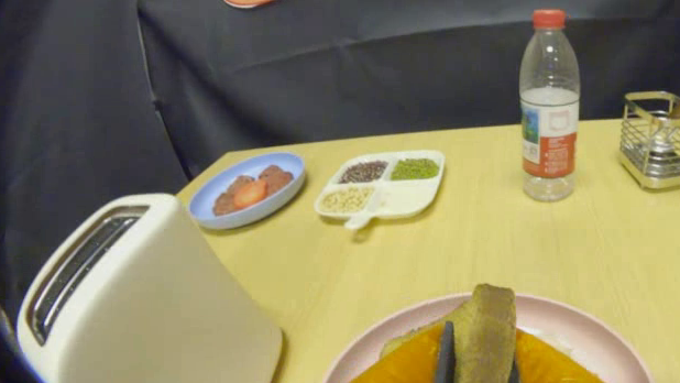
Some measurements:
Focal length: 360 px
Q1. Which is nearer in depth, the pale wood-grain table at (x=636, y=244) or the round pink plate at (x=590, y=334)?
A1. round pink plate

Q2. Which has the larger distance to the camera, the point at (x=500, y=212) or the blue dish at (x=247, y=188)?
A2. blue dish at (x=247, y=188)

Q3. closest to cam between the point at (x=667, y=378) and the point at (x=391, y=151)?
A3. point at (x=667, y=378)

Q4. Taking depth into account, what's the distance between the blue dish at (x=247, y=188) and the round pink plate at (x=590, y=334)? Answer in cm. Leave out the unit.
A4. 47.1

